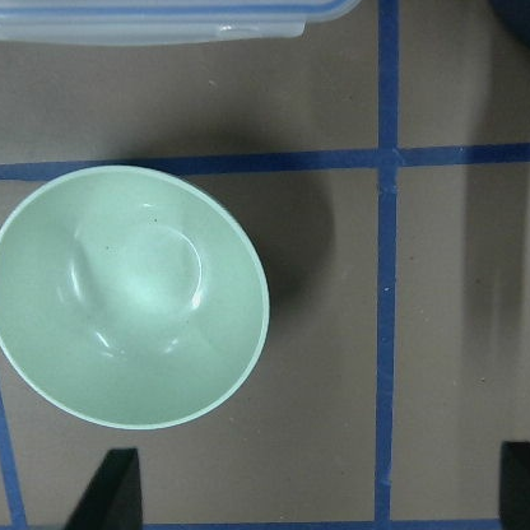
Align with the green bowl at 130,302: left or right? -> left
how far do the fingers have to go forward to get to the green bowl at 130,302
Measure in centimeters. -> 17.0cm
